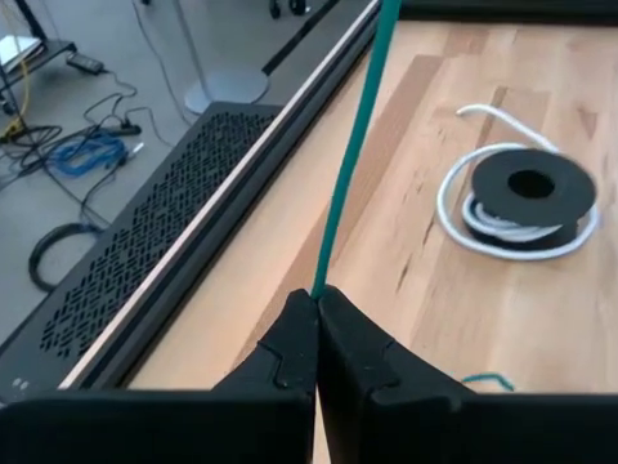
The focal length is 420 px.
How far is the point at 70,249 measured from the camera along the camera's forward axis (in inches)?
54.52

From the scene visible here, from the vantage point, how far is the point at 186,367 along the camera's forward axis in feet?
0.802

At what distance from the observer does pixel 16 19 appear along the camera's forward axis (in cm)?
243.1

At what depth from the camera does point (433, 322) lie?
0.247 meters

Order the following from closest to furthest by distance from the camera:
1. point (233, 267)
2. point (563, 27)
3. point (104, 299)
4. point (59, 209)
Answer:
point (233, 267)
point (563, 27)
point (104, 299)
point (59, 209)

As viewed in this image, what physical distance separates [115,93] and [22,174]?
62.3 cm

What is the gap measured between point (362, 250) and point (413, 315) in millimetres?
57

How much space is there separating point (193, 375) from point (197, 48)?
235.5 centimetres

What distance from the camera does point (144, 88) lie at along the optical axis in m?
2.042

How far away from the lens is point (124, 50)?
238.0 centimetres

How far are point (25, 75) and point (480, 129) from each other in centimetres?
251.3

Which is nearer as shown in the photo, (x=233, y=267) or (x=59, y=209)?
(x=233, y=267)

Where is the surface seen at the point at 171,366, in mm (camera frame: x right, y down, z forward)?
(-83, 82, 246)

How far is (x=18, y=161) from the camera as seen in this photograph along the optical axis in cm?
177.5

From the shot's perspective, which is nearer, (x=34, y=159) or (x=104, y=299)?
(x=104, y=299)

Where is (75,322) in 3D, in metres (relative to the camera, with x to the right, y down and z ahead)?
(-0.291, 0.113, 0.497)

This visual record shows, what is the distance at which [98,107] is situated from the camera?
1.988m
